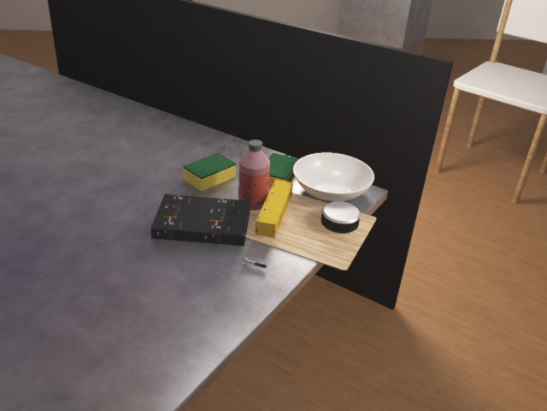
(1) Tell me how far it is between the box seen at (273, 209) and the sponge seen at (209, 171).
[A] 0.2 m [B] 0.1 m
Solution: [A] 0.2 m
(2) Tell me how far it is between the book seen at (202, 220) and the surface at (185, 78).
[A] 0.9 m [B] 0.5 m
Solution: [A] 0.9 m
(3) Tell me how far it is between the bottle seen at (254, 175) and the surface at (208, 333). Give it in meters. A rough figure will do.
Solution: 0.4 m
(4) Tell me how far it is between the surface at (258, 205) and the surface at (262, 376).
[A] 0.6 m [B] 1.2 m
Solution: [A] 0.6 m
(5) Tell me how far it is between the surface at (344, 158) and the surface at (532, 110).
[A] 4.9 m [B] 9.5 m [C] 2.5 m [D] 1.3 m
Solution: [D] 1.3 m
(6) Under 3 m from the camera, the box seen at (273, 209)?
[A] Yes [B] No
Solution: [A] Yes
